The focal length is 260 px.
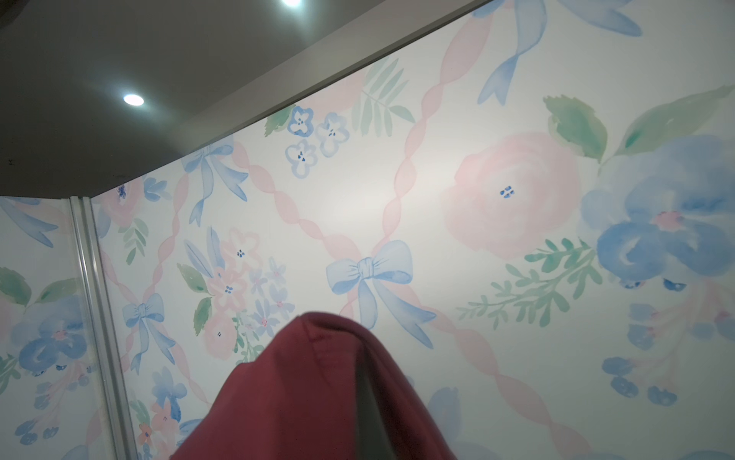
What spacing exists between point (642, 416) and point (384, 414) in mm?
378

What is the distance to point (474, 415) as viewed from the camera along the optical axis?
1.147ft

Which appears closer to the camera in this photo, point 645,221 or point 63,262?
point 645,221

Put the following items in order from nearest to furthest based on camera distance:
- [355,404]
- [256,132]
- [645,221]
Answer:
[355,404]
[645,221]
[256,132]

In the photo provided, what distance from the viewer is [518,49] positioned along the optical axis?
311 millimetres

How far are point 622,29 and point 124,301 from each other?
0.963 m

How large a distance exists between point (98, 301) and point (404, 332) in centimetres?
72.6

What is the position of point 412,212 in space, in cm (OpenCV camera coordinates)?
(9.1, -2.3, 37.2)

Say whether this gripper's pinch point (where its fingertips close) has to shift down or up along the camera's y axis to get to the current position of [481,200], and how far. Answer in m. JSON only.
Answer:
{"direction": "up", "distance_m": 0.086}

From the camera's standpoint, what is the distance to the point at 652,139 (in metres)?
0.271

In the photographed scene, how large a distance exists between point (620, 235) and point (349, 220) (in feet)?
1.068

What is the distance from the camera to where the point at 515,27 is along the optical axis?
1.021 ft

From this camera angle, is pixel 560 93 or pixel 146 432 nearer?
pixel 560 93

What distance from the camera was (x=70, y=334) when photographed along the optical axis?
582 mm

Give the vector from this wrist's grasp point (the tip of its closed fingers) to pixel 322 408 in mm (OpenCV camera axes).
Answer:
(-8, 11, 1)

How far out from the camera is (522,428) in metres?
0.329

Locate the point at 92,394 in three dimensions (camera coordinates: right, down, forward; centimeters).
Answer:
(-59.2, 35.7, 59.4)

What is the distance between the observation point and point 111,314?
2.073 feet

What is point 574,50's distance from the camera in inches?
11.47

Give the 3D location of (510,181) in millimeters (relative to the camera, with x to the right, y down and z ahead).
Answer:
(203, -57, 323)

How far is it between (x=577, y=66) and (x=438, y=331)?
34.3 cm

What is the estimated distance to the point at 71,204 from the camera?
615 millimetres

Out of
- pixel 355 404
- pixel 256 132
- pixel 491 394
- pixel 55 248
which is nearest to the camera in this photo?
pixel 355 404

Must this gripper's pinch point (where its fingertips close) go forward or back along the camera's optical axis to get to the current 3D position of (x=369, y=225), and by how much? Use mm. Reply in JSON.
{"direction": "forward", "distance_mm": 303}

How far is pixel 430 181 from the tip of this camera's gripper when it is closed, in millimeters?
311

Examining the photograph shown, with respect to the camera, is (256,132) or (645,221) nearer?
(645,221)

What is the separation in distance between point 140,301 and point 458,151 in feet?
2.366
